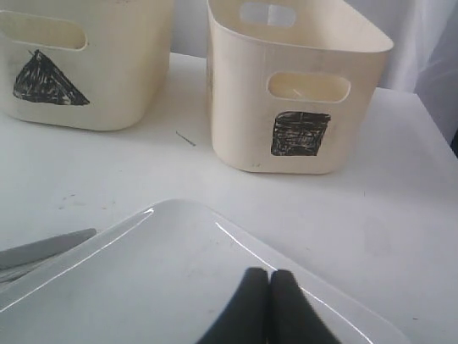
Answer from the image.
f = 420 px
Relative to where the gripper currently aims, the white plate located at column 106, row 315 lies 10.4 centimeters to the left and 10.0 centimeters down.
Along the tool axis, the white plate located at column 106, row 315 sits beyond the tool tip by 12.6 centimeters.
